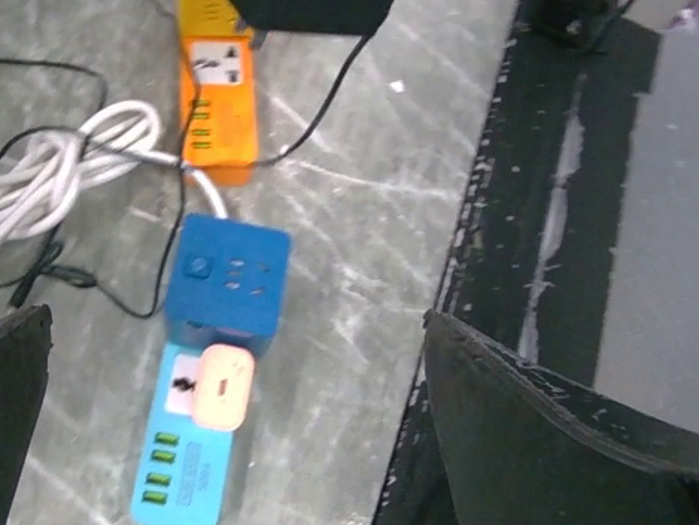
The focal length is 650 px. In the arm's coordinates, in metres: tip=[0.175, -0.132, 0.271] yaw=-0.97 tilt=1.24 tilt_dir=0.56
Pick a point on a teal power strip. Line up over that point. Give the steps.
Teal power strip: pixel (182, 473)
Going straight down, the gripper lands at: (209, 405)
Error right in the image: about -0.013 m
Error up in the image: about -0.033 m
Image right, in the arm's axes = (cos(yaw), sin(yaw)) = (cos(-0.97), sin(-0.97)) = (0.565, -0.825)
Image up, in the arm's axes = (-sin(yaw), cos(yaw)) = (0.825, 0.565)
Move = error right * image right + error up * image up = -0.013 * (0.565, -0.825) + (-0.033) * (0.825, 0.565) = (-0.035, -0.008) m
Target = tip + move = (0.175, -0.132) + (-0.035, -0.008) = (0.140, -0.140) m
Distance to move = sqrt((-0.035)^2 + (-0.008)^2) = 0.036 m
Already lined up (within 0.02 m)? 0.036 >= 0.02, so no
